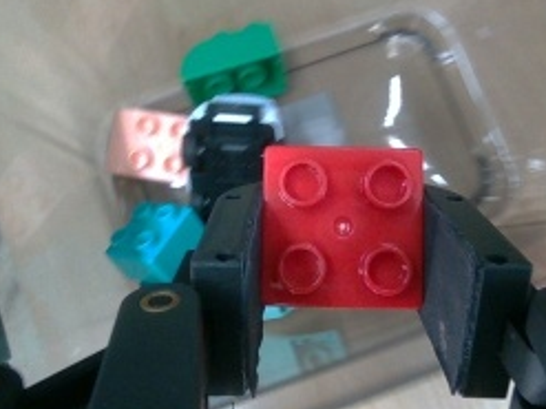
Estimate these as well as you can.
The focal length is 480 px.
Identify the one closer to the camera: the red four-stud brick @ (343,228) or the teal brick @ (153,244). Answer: red four-stud brick
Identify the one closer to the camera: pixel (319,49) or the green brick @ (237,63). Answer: green brick @ (237,63)
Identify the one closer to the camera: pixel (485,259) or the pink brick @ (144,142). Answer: pixel (485,259)
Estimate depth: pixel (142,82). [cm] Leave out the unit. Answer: 25.8
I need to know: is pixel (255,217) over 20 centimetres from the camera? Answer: No
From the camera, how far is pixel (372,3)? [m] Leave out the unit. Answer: 0.259
